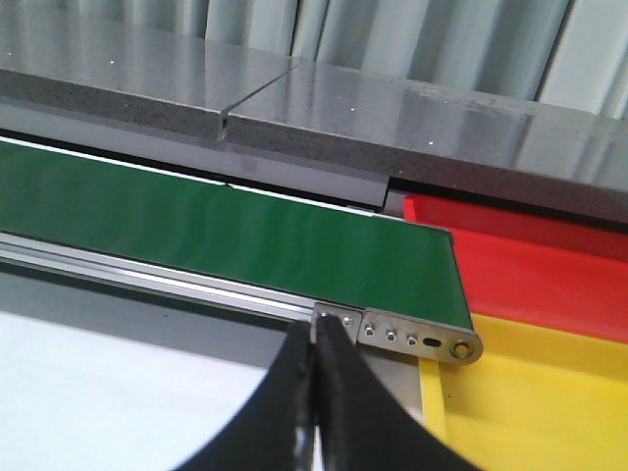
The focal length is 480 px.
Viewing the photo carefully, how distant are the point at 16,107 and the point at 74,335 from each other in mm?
446

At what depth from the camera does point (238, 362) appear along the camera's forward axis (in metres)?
0.361

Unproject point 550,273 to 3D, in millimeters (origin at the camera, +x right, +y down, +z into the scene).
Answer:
(275, 56, 558)

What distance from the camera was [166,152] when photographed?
66.4 cm

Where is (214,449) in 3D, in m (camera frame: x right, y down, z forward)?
(-0.013, 0.030, 0.065)

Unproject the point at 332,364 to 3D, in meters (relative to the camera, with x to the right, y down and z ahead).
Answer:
(0.004, 0.026, 0.090)

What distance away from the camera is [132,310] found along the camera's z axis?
396mm

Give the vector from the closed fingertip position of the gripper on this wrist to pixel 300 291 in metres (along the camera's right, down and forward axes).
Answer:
(-0.010, 0.015, 0.217)

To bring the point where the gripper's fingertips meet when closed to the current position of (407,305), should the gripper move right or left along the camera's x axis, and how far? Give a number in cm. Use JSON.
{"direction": "right", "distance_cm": 6.4}

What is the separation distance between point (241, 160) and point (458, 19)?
0.807m

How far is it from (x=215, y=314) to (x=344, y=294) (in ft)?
0.418

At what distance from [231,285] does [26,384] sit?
14.5 centimetres

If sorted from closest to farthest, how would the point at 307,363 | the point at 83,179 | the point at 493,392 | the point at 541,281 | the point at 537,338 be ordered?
the point at 307,363 < the point at 493,392 < the point at 537,338 < the point at 83,179 < the point at 541,281

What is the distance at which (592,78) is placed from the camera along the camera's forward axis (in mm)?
1092

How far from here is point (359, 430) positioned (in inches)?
2.73

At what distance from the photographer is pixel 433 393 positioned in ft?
1.050

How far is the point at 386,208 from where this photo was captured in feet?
2.131

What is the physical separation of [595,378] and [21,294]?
18.61 inches

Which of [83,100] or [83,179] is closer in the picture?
[83,179]

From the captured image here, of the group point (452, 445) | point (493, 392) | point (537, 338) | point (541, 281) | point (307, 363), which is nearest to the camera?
point (307, 363)

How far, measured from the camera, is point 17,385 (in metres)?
0.314

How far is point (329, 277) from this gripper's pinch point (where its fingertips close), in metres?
0.239

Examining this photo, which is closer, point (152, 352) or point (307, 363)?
point (307, 363)

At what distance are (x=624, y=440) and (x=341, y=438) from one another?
37.6 centimetres

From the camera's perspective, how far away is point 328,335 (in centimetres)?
10.2

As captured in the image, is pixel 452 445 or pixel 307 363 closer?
pixel 307 363

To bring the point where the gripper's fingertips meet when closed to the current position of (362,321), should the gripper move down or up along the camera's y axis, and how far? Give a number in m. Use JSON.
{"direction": "down", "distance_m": 0.034}
